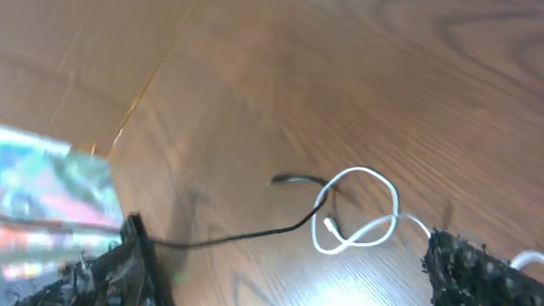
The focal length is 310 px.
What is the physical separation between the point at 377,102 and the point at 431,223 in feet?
0.568

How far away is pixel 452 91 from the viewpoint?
1.165 ft

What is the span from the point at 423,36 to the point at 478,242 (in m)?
0.266

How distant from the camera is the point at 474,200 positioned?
308mm

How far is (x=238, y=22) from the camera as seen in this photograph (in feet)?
2.340

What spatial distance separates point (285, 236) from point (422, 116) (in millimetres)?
246

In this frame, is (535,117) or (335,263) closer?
(535,117)

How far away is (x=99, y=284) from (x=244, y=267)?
428 millimetres

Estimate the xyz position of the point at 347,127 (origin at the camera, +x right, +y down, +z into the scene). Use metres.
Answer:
(0.108, -0.037, 0.435)

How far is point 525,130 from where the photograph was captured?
298mm

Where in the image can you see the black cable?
[232, 238]

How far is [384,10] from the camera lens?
0.454 metres

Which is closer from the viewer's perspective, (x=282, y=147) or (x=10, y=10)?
(x=282, y=147)

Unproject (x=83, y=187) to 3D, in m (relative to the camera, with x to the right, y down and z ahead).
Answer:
(-0.651, 0.118, 1.048)

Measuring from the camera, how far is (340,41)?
492mm

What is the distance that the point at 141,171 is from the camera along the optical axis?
80.9 cm

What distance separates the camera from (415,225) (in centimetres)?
33.6

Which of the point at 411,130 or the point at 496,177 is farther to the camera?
the point at 411,130
